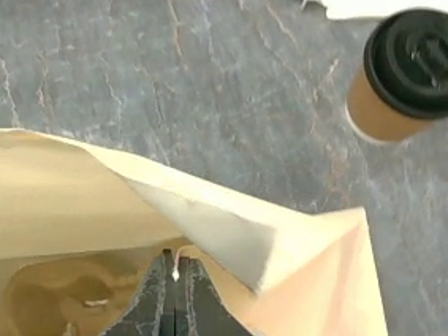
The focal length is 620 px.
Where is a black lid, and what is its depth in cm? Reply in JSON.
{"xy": [426, 59], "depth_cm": 43.5}
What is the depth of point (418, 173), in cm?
52.4
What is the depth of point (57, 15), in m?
0.535
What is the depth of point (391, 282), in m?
0.496
